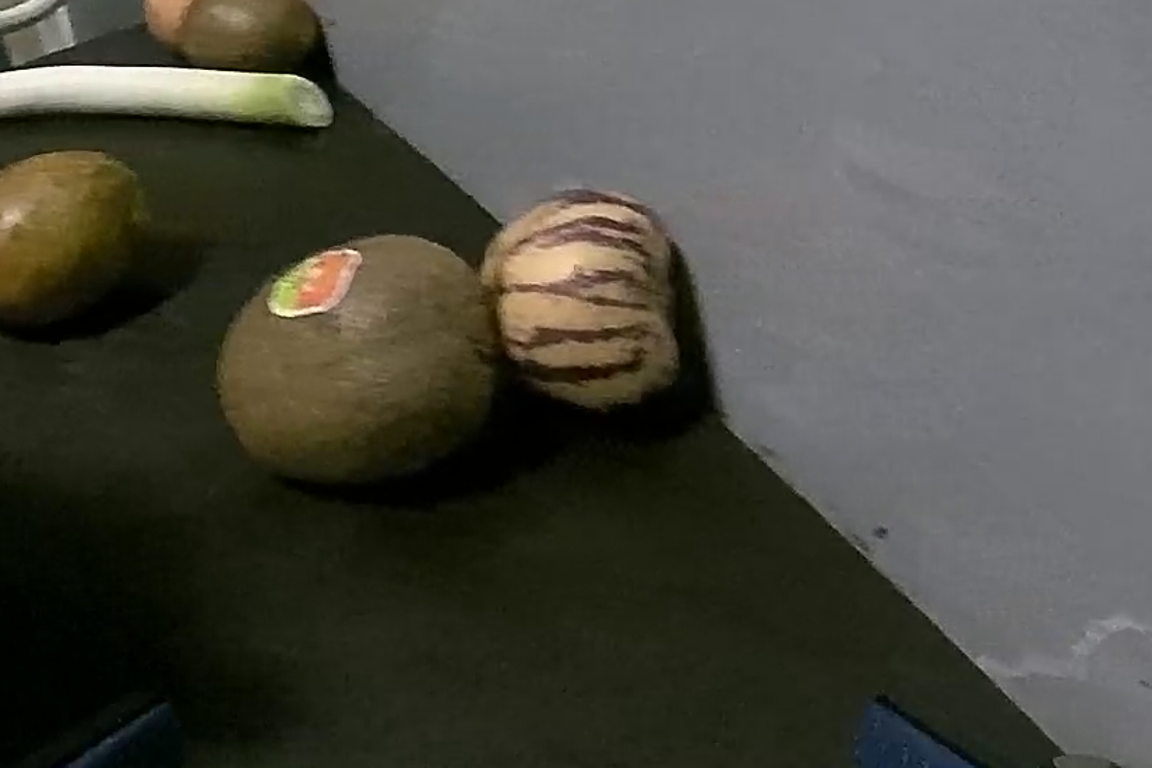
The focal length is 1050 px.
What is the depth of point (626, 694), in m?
0.196
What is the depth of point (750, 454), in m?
0.242
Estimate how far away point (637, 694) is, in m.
0.195
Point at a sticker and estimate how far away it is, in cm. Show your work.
Location: (309, 286)
Endpoints: (269, 309), (359, 264)
Size in the image = sqrt((359 - 269)^2 + (309 - 264)^2) = 101 px
Real size ≈ 2.2 cm
Depth = focal length * real size / size in the image = 1050 * 2.2 / 101 = 22.9 cm
